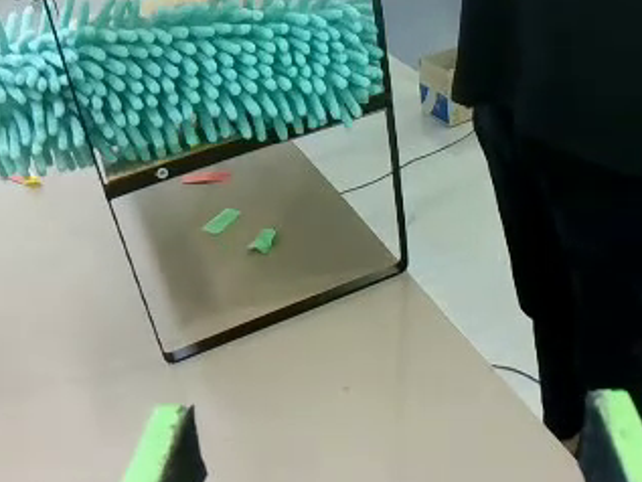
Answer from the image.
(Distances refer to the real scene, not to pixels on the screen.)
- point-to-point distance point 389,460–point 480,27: 505 millimetres
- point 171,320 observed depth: 586 millimetres
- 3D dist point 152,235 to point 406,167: 1752 millimetres
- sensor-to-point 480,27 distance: 761 millimetres
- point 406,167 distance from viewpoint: 2369 millimetres
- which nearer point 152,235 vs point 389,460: point 389,460
